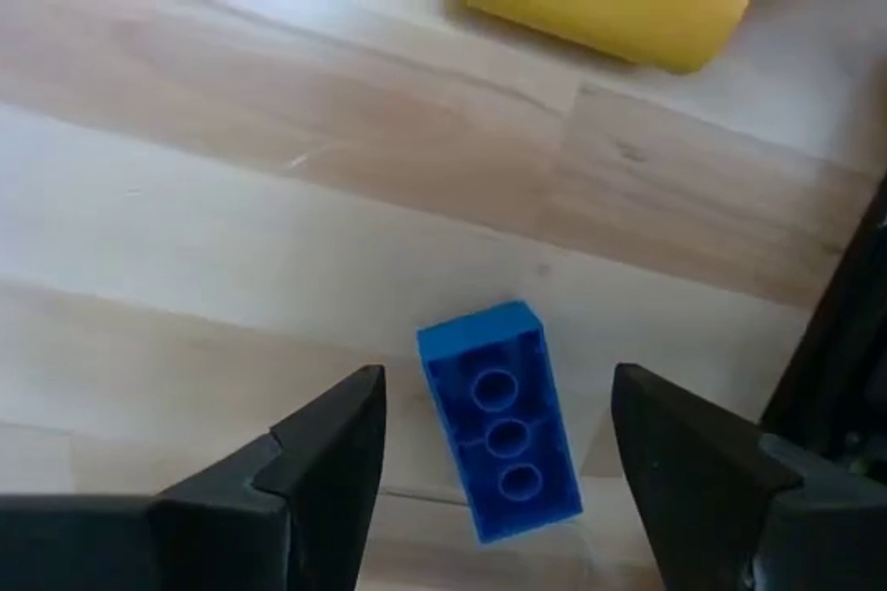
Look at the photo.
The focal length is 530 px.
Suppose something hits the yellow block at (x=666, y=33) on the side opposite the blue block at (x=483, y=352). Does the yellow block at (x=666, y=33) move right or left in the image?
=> left
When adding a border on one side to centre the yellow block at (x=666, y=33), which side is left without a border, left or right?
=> left
